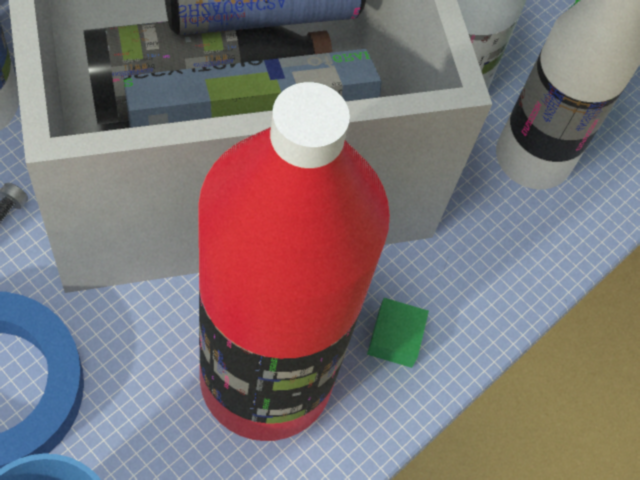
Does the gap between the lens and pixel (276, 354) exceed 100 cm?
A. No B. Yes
A.
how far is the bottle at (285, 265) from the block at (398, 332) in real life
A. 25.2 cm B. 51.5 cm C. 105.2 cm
A.
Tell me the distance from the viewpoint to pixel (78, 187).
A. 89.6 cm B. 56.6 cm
B.
